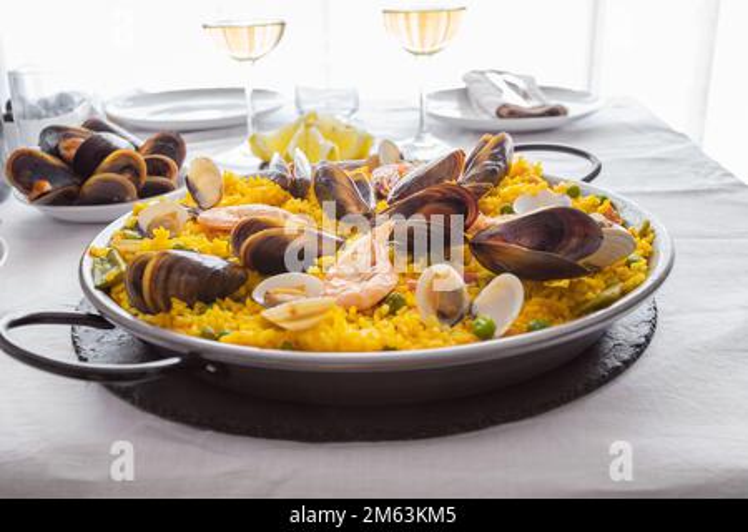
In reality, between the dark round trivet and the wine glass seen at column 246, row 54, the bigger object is the dark round trivet.
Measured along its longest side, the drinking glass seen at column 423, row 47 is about 5.7 in.
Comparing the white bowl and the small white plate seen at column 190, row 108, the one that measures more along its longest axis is the small white plate.
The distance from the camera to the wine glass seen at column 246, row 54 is 51.5 in.
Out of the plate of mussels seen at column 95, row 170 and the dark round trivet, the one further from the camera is the plate of mussels.
